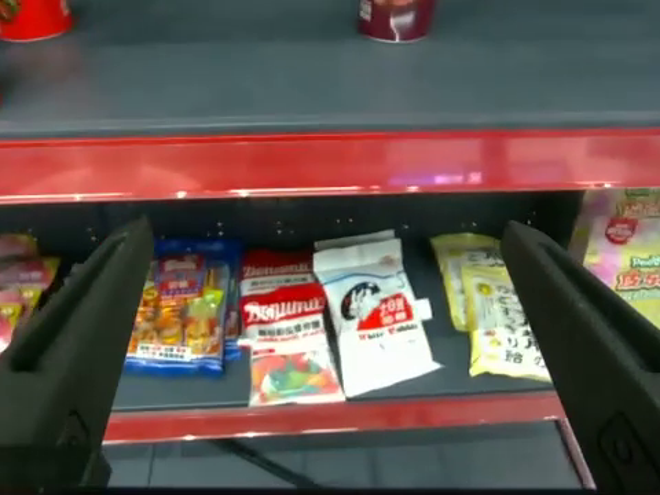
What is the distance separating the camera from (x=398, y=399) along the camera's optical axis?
609mm

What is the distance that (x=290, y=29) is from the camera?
16.37 inches

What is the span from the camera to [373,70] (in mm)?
359

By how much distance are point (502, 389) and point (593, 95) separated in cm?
42.3

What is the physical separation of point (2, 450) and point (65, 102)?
12.15 inches

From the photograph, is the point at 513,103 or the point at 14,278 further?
the point at 14,278

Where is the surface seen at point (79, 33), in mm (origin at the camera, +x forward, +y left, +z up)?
(392, 227, 193)

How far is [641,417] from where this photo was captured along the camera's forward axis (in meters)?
0.08

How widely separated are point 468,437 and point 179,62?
93.2 cm

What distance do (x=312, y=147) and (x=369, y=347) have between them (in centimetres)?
39.4

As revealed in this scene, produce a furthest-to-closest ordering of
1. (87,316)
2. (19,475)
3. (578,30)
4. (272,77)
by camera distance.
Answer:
(578,30) > (272,77) > (87,316) > (19,475)

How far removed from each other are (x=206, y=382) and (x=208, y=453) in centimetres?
40.6

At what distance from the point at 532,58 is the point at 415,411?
1.477 feet

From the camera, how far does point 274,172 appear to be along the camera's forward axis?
0.963 ft

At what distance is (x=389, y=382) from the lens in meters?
0.61

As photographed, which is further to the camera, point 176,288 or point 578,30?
point 176,288

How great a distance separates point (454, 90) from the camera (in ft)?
1.11

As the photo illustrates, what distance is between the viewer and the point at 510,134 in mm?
307

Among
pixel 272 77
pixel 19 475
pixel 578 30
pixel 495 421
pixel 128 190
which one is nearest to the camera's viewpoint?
pixel 19 475

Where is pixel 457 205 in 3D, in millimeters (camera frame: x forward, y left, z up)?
(760, -206, 68)

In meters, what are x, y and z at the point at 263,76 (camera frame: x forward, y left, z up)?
(0.344, 0.052, 0.131)

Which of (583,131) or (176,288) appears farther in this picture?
(176,288)

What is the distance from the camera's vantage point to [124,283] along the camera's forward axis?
103 mm
